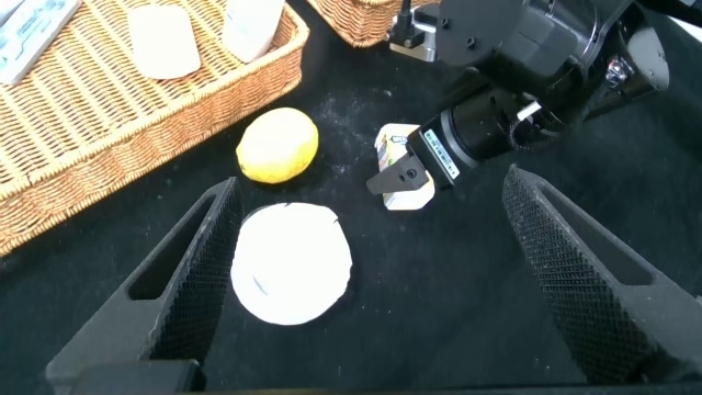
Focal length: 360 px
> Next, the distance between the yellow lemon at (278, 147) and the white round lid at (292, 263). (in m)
0.104 m.
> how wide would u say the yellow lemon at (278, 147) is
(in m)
0.080 m.
